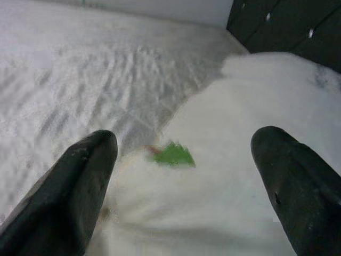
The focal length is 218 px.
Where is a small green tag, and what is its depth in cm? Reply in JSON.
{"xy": [173, 155], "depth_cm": 22.6}
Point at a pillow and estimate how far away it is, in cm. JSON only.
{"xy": [255, 106], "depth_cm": 27.0}
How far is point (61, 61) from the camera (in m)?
0.626
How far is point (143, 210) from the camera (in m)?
0.193
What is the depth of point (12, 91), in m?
0.483
